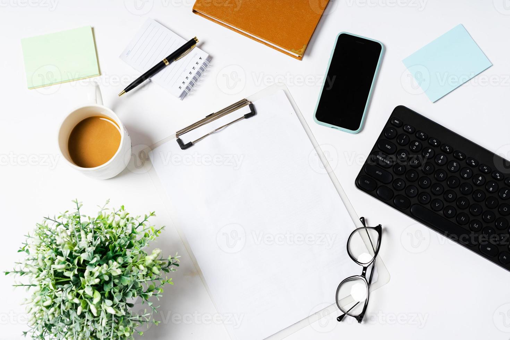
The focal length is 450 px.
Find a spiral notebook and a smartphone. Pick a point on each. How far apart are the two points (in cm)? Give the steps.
Spiral notebook: at (159, 49), depth ~ 67.2 cm
Smartphone: at (348, 83), depth ~ 66.9 cm
Gap in the image plane ~ 28.3 cm
Depth gap = 67.2 - 66.9 = 0.3 cm
Straight-line distance = sqrt(gap in the image plane**2 + depth gap**2) = sqrt(28.3**2 + 0.3**2) = 28.3 cm
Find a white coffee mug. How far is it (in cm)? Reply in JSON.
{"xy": [118, 155], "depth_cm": 58.2}
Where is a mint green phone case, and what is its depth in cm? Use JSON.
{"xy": [368, 93], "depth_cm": 67.0}
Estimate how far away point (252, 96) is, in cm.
67.2
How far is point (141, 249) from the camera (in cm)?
54.5
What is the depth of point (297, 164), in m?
0.655
